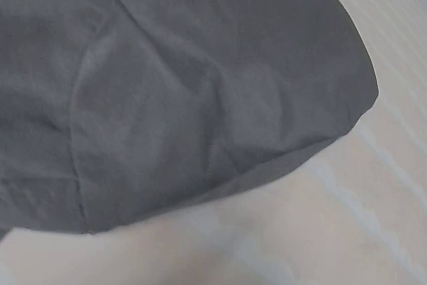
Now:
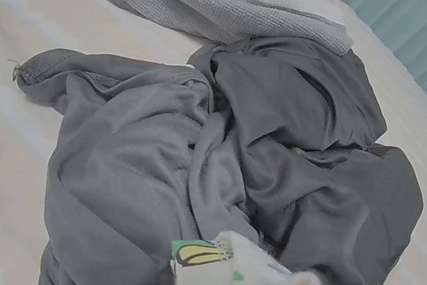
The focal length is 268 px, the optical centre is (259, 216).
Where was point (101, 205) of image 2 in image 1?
out of view
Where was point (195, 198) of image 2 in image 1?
moved
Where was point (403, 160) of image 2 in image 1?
out of view
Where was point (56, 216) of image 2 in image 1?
out of view
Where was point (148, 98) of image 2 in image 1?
out of view
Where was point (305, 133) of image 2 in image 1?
out of view
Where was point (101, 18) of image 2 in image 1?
out of view
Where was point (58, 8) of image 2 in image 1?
out of view
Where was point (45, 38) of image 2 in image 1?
out of view
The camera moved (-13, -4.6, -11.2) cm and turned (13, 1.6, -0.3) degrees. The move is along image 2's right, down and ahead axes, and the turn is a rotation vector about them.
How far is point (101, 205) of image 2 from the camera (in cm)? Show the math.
In image 1: out of view, so can't triangulate
Depth by eye ≈ 10.3 cm
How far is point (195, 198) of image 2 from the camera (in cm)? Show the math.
In image 1: it moved, so can't triangulate
Depth by eye ≈ 12.0 cm
